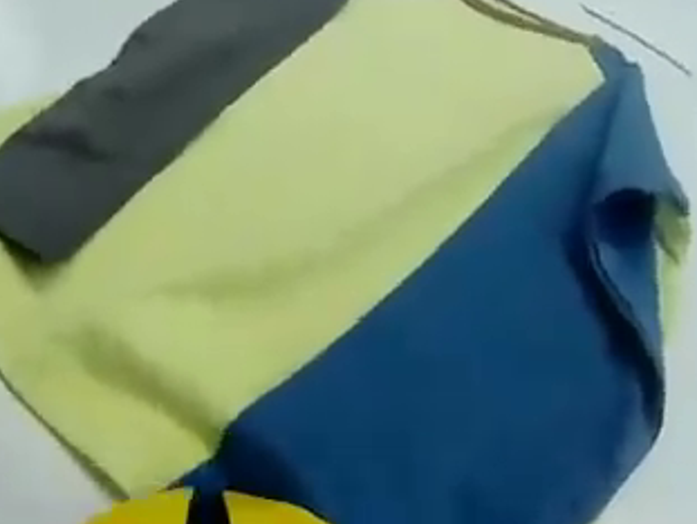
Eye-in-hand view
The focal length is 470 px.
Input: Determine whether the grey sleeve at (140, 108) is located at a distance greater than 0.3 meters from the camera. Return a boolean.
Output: false
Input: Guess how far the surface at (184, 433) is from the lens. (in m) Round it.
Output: 0.12 meters
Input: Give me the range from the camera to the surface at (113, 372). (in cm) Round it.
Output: 13 centimeters
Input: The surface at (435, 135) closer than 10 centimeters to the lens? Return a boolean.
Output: false
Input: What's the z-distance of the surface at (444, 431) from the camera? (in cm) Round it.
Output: 13 centimeters
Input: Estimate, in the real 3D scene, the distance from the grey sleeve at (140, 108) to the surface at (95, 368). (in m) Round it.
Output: 0.14 meters
